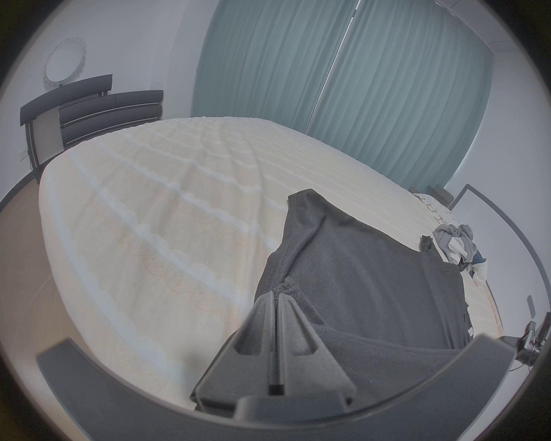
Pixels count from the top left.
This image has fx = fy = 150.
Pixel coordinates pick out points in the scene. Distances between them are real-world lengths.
How much distance lies between the spot at pixel [374, 152] and the spot at pixel [243, 192], point to point? Roughly is fine. Say it as you would aloud.
One hundred sixty-four centimetres.
How much distance lies between the spot at pixel [318, 124] and the spot at pixel [229, 151], point to point? Roughly is fine. Say it as you would aloud.
One hundred forty-one centimetres.
How much distance lies between the spot at pixel [277, 287] and the spot at pixel [217, 229], point to point? Roughly is fine. Say it as you would aloud.
Nine centimetres.
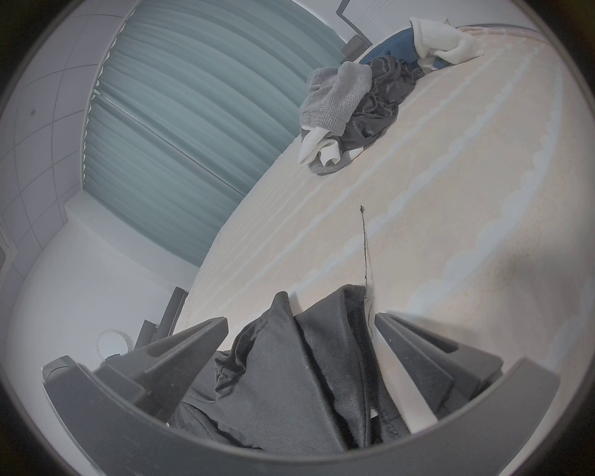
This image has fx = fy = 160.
How much distance lies between the spot at pixel [154, 209] and the spot at pixel [314, 241], point to point? Roughly is fine. Say it as you would aloud.
Two hundred thirty-nine centimetres.
How much distance lies between the spot at pixel [291, 156] and the spot at pixel [263, 91], point to point? Roughly is fine. Say it as you would aloud.
Ninety-eight centimetres.
How much distance lies between the spot at pixel [310, 125] and the spot at pixel [257, 266], point to point? Roughly is fine. Say it as you would aloud.
Twenty-six centimetres.
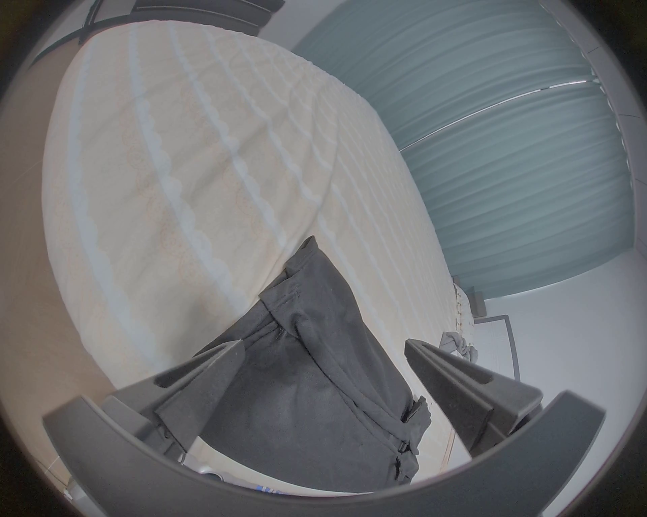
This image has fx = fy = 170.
How much distance lies between the spot at pixel [309, 390] and the spot at pixel [334, 233], point to point? Roughly is fine. Say it as you would aloud.
Twenty centimetres.
How much distance lies between the spot at pixel [251, 303] and the spot at pixel [372, 208], point to point? Roughly is fine. Say it as you would aloud.
Thirty-one centimetres.
How much distance lies between the spot at pixel [473, 327] and the spot at pixel [256, 169], point to point? Roughly is fine. Say it as you would aloud.
One hundred eighty-five centimetres.
